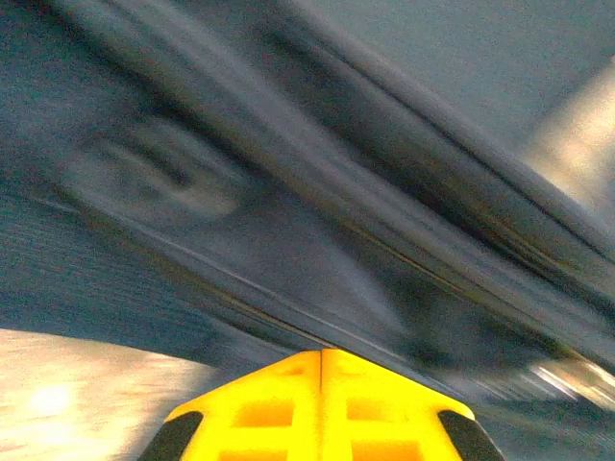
pixel 325,410 distance to camera (centimetres)	6.3
pixel 521,434 distance to camera (centimetres)	16.8
pixel 444,401 distance to camera (centimetres)	6.5
pixel 508,396 distance to camera (centimetres)	17.0
